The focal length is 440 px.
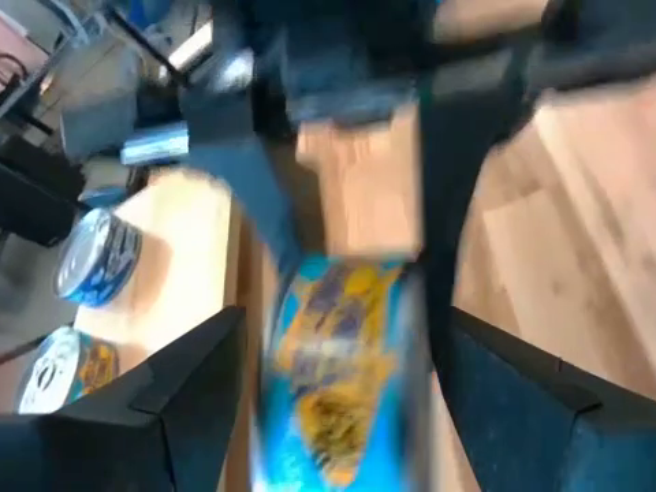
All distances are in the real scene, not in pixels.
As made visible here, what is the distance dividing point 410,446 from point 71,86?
437.9 centimetres

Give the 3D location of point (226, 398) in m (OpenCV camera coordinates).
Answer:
(-0.020, 0.030, 0.086)

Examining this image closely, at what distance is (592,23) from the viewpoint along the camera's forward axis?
0.101m

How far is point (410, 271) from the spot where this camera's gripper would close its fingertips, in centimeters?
2.2

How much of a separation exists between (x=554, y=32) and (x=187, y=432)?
12.4 centimetres

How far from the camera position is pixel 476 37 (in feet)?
0.387

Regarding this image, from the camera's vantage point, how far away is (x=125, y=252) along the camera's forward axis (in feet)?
1.197

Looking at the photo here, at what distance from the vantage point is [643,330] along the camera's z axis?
0.624ft

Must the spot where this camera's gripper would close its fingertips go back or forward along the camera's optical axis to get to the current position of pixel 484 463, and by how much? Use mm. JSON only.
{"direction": "back", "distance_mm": 26}

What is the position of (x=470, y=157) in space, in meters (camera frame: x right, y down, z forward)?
(0.036, -0.022, 0.114)

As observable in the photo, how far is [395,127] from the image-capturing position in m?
0.334

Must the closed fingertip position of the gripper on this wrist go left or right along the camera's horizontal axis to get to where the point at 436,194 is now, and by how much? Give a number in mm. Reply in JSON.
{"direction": "right", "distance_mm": 25}

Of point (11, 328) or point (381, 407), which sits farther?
point (11, 328)

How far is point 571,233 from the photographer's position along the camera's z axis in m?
0.225

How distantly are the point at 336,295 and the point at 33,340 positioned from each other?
10.016 ft

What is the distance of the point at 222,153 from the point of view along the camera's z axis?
0.124 metres

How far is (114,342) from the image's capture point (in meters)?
0.338

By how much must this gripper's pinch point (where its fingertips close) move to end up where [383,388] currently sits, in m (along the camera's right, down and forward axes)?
(0.008, 0.011, -0.014)

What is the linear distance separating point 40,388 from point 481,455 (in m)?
0.335

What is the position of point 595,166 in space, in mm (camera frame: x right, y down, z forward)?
(136, -41, 234)

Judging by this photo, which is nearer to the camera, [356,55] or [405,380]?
[405,380]

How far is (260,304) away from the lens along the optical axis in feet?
1.082

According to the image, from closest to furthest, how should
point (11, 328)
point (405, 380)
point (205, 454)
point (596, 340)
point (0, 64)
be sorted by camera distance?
point (205, 454)
point (405, 380)
point (596, 340)
point (11, 328)
point (0, 64)

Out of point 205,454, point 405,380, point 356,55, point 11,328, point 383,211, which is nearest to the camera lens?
point 205,454

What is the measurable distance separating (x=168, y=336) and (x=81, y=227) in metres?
0.172

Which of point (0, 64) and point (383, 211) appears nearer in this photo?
point (383, 211)

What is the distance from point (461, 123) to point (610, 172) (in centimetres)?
16.0
